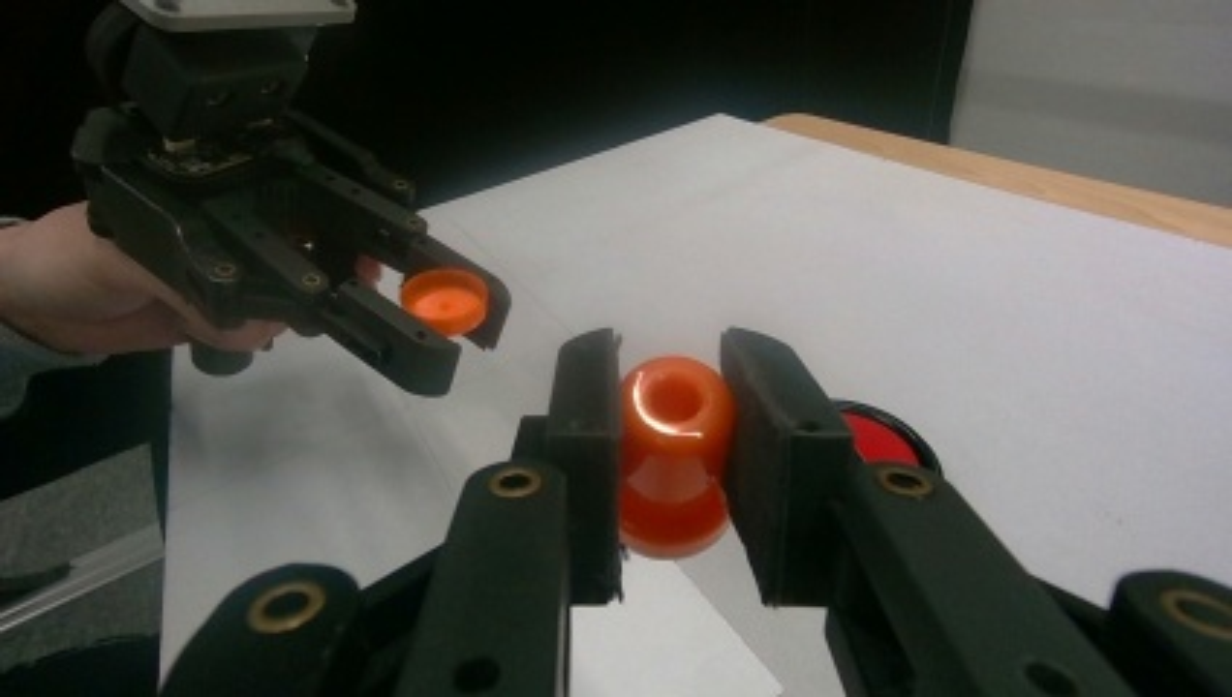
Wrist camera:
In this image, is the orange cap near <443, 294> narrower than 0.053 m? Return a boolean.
True
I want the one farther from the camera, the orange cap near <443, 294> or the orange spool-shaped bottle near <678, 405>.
The orange cap.
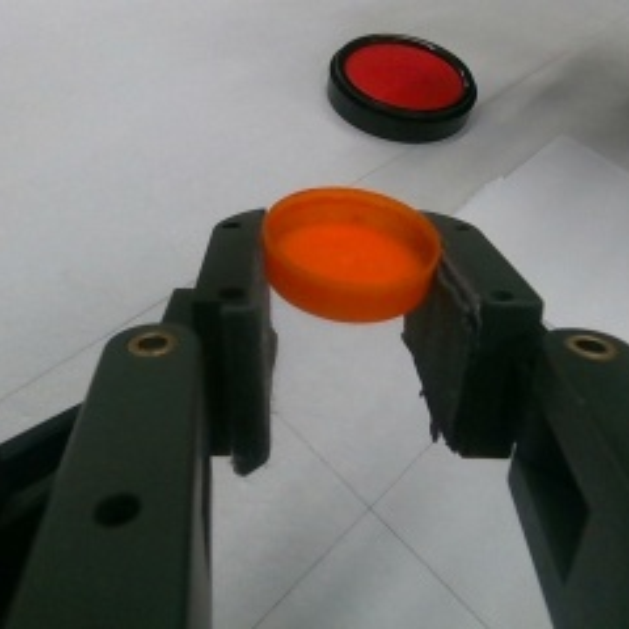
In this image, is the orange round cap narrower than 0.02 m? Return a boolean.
False
